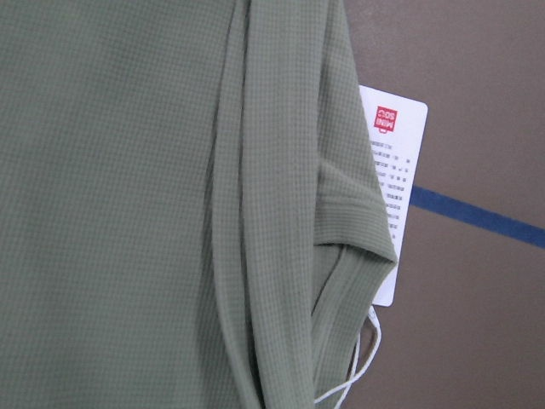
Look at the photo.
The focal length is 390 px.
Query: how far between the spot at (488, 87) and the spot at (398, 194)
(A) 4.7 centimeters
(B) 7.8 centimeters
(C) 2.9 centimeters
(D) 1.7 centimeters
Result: (B) 7.8 centimeters
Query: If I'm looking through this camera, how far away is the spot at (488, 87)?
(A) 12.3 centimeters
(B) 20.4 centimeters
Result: (B) 20.4 centimeters
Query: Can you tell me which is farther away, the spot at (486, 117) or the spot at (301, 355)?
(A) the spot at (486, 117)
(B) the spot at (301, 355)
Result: (A) the spot at (486, 117)
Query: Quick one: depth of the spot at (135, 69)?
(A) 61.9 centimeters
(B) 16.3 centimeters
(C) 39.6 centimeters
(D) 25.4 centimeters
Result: (B) 16.3 centimeters
